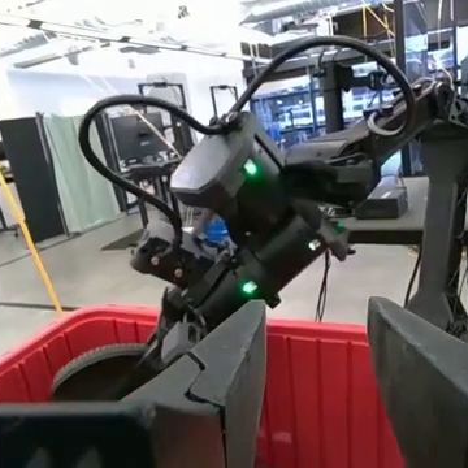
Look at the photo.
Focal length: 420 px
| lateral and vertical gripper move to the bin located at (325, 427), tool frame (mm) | 45 right; 297 down |
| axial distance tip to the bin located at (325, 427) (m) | 0.27 |
